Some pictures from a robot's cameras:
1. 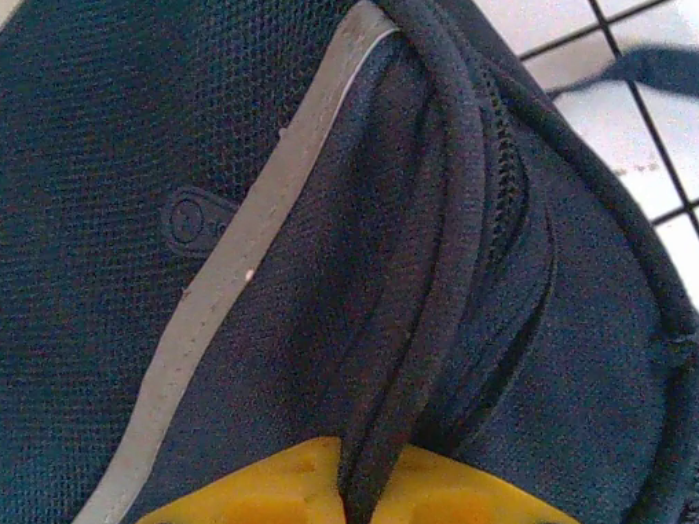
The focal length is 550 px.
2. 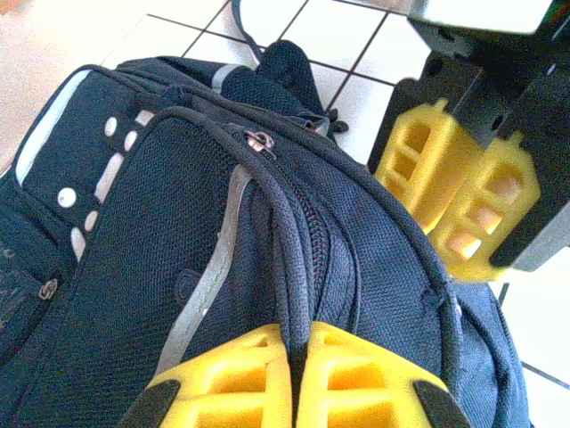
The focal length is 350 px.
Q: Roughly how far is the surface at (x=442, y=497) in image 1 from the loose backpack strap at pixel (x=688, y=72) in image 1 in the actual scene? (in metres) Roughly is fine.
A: 0.28 metres.
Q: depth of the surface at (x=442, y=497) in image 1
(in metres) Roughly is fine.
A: 0.07 metres.
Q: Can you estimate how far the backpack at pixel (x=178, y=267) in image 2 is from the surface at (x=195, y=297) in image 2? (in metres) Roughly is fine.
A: 0.02 metres.
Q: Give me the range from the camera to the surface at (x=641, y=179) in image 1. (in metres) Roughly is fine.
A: 0.27 metres.
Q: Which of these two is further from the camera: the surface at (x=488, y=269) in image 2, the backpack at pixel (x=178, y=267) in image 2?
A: The backpack at pixel (x=178, y=267) in image 2.
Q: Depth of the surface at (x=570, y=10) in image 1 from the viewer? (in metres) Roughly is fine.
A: 0.27 metres.
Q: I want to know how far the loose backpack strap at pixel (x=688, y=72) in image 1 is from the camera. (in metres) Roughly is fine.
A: 0.27 metres.
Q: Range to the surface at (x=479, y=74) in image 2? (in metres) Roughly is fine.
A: 0.11 metres.
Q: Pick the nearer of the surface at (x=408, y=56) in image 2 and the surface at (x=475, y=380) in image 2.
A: The surface at (x=475, y=380) in image 2.
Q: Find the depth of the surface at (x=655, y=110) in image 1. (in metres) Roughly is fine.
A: 0.27 metres.
